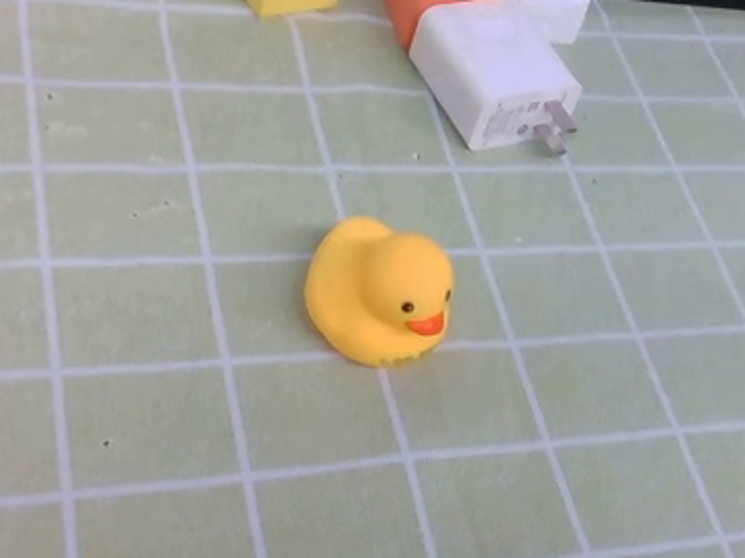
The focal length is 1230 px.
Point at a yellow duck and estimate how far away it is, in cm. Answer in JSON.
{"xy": [377, 281], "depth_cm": 36.8}
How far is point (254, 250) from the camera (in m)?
0.40
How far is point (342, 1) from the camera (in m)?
0.50
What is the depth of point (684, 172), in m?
0.49
